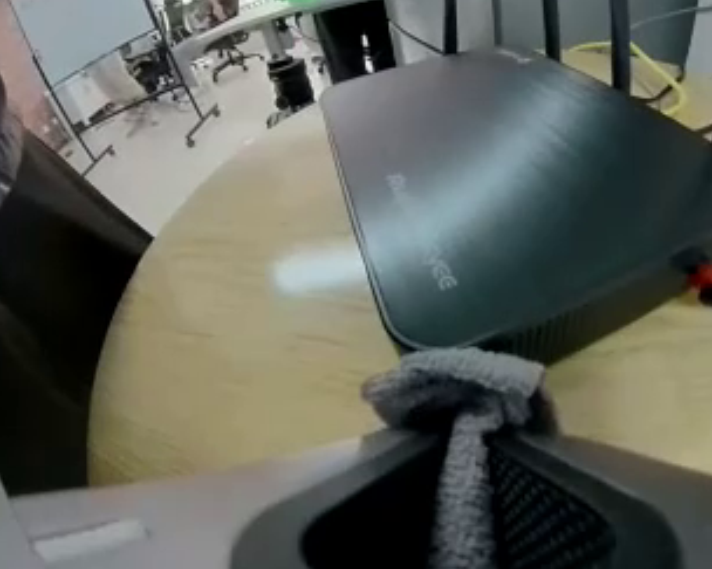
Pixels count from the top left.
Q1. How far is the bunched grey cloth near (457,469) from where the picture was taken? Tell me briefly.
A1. About 9.7 cm.

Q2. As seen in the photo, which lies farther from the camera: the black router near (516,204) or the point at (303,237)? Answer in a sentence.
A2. The point at (303,237) is the more distant one.

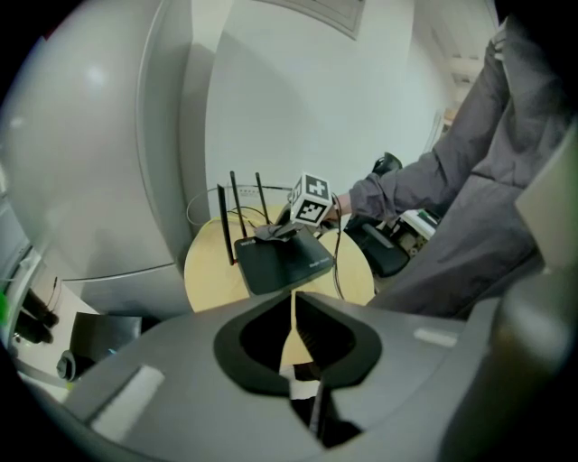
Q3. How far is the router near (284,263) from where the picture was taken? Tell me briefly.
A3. About 33.2 cm.

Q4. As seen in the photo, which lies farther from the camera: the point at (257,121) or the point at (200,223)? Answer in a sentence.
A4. The point at (200,223) is the more distant one.

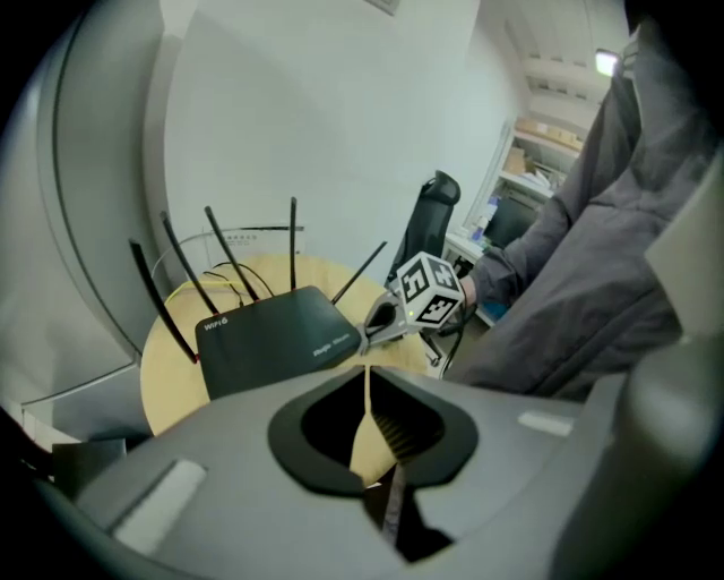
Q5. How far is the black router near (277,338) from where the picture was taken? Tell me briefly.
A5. About 25.1 cm.

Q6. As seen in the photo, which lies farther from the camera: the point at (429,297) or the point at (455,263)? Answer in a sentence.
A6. The point at (455,263) is the more distant one.

